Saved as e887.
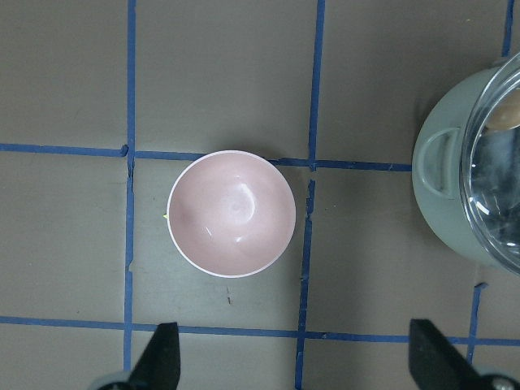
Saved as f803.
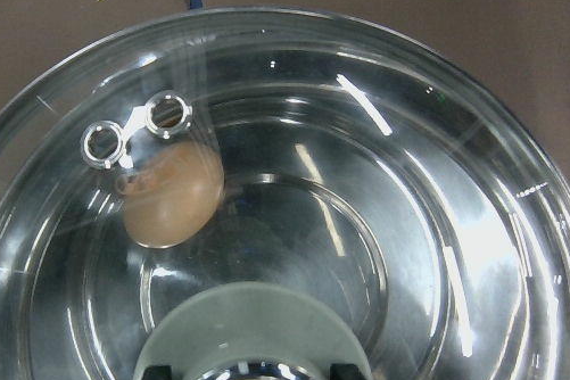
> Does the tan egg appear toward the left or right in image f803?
Left.
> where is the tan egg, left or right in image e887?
Right.
